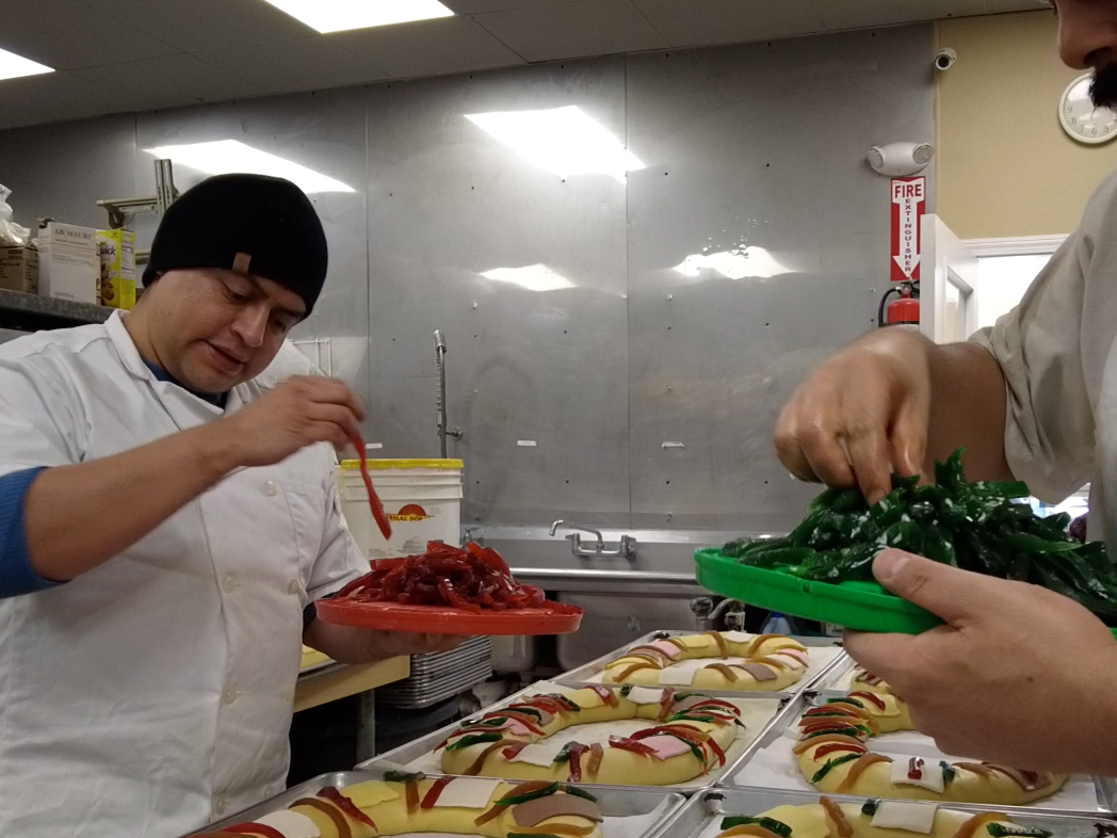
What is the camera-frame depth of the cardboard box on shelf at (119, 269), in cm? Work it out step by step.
Edge pixels: (117, 228), (121, 309)
Real span across the view: about 23.5 cm
Apparent span = sqrt((121 - 117)^2 + (309 - 228)^2) = 81 px
Focal length: about 1150 px
Distance from the camera = focal length * real span / apparent span = 1150 * 23.5 / 81 = 333.6 cm
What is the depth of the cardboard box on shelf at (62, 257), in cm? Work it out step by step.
Edge pixels: (66, 223), (66, 299)
Real span across the view: about 20.0 cm
Apparent span = 299 - 223 = 76 px
Distance from the camera = focal length * real span / apparent span = 1150 * 20.0 / 76 = 302.6 cm
